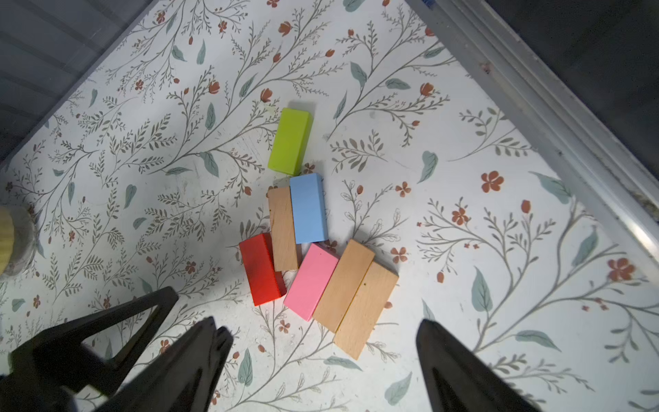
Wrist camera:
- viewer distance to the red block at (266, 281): 22 centimeters
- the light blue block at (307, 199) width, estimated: 3 centimeters
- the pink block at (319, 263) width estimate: 3 centimeters
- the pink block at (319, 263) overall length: 6 centimeters
